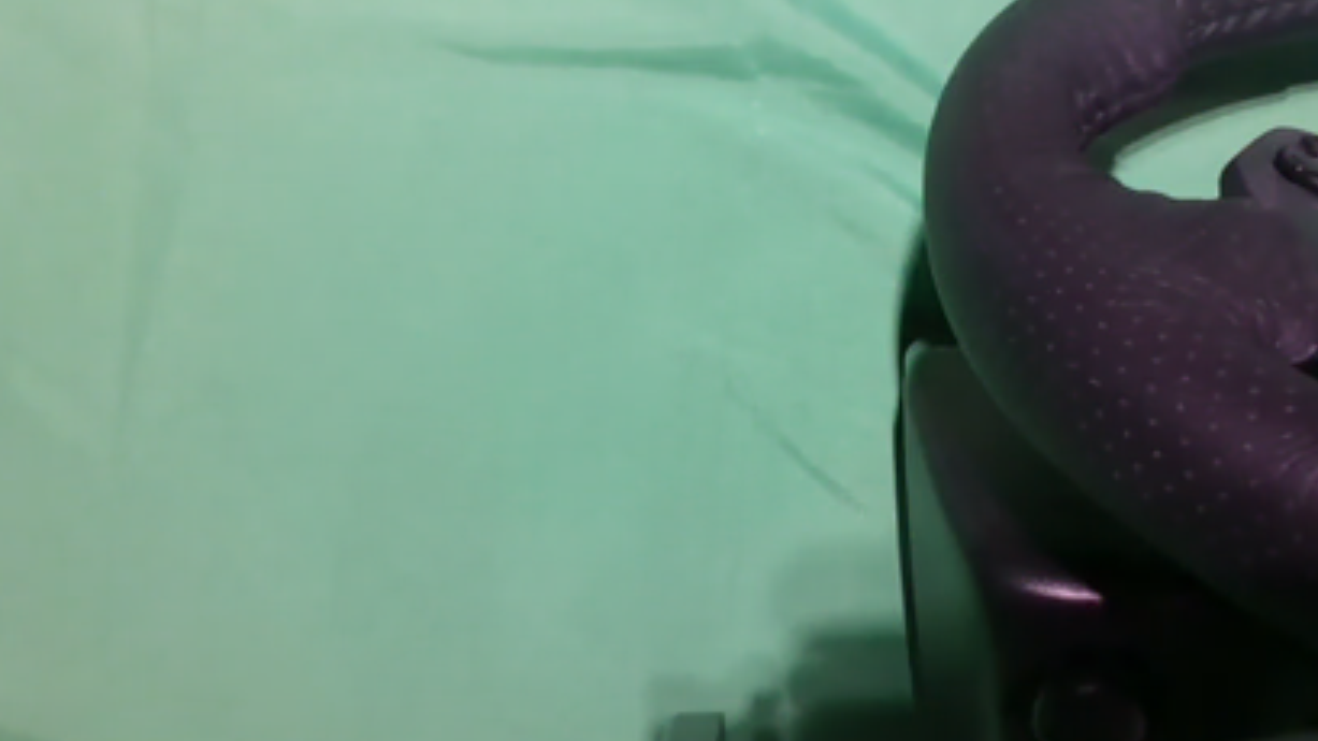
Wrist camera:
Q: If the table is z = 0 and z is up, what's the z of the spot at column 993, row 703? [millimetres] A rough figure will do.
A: 117 mm
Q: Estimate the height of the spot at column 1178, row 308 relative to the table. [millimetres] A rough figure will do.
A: 203 mm
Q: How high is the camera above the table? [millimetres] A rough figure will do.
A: 424 mm
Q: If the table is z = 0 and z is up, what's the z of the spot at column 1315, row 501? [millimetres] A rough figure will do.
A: 235 mm
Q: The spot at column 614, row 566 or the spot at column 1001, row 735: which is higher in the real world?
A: the spot at column 1001, row 735
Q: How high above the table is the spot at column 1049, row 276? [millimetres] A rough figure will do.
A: 190 mm
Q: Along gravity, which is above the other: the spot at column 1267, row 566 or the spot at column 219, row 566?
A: the spot at column 1267, row 566
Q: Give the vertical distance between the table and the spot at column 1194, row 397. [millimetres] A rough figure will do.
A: 217 mm
